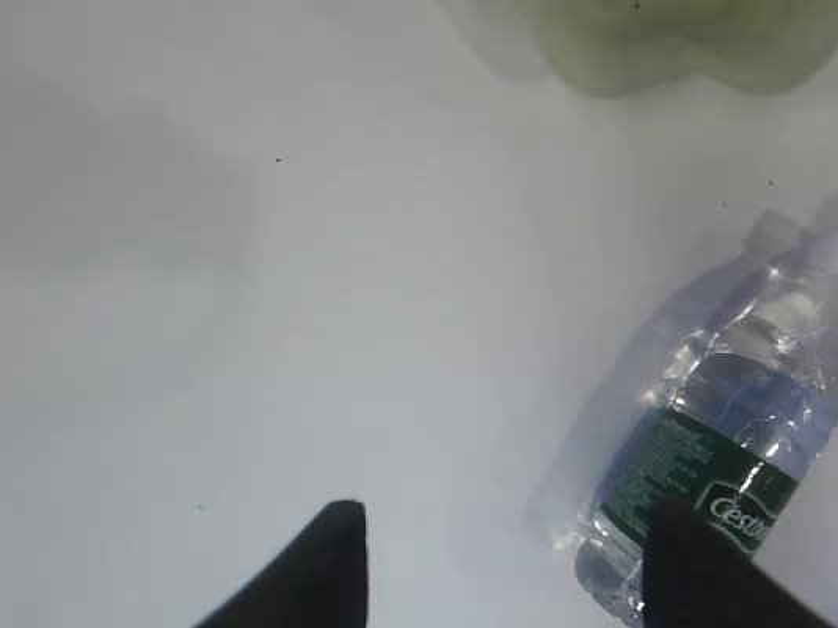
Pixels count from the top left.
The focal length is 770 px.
fingers to the bottle @ (749, 401) forward along the tool axis: 0.169 m.
lateral correction for the bottle @ (749, 401): Right: 0.095 m.
